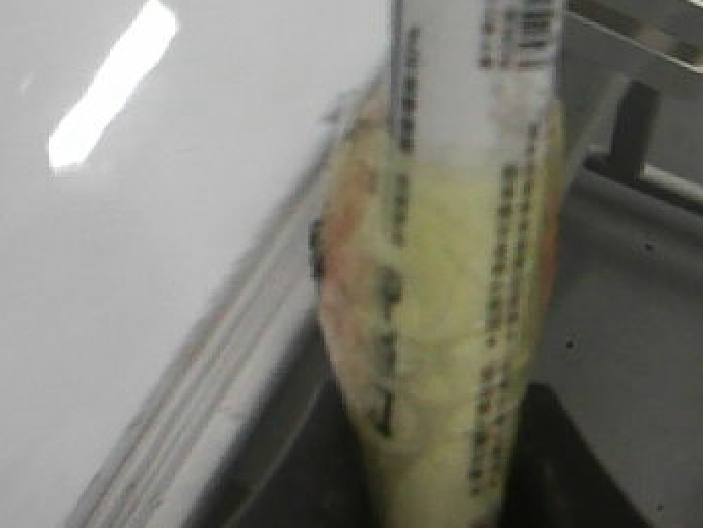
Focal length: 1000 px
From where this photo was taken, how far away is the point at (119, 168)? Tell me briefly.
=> Maybe 18.0 cm.
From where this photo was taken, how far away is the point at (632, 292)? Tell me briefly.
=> Maybe 109.4 cm.
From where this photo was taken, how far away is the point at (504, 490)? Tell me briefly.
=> Maybe 9.6 cm.
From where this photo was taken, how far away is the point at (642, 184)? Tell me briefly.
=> Maybe 110.3 cm.
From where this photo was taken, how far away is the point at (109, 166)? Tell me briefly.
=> Maybe 17.9 cm.
